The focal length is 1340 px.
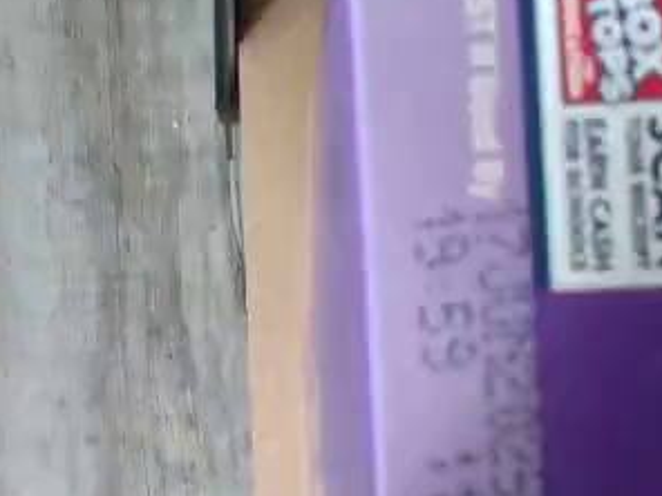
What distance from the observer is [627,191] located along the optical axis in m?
0.100

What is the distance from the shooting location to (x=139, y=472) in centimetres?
36.9

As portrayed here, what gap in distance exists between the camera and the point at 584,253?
100 mm

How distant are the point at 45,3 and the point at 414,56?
290 mm

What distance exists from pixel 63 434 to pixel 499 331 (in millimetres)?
284

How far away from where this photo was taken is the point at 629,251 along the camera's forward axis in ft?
0.329

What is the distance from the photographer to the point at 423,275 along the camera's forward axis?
0.330 ft

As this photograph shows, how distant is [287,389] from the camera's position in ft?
0.977

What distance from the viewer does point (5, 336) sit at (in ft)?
1.205

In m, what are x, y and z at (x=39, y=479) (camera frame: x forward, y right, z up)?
(0.366, -0.079, -0.063)

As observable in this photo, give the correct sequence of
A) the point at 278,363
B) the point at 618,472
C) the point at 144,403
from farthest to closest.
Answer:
1. the point at 144,403
2. the point at 278,363
3. the point at 618,472

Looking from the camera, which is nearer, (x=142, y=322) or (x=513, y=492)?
(x=513, y=492)

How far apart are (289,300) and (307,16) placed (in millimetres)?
64

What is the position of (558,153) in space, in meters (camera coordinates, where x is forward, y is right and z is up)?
(0.101, 0.017, 0.007)

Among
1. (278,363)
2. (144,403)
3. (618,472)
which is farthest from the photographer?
(144,403)

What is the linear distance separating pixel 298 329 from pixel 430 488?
0.197m

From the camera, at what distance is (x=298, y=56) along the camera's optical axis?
302 millimetres

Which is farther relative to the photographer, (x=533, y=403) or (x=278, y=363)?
(x=278, y=363)

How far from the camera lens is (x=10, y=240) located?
369 mm

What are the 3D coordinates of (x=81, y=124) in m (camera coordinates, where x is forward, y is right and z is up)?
(0.373, -0.069, 0.035)

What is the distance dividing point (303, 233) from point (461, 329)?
0.198 m

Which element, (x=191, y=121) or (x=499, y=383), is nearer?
(x=499, y=383)

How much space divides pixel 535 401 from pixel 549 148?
1.9 centimetres
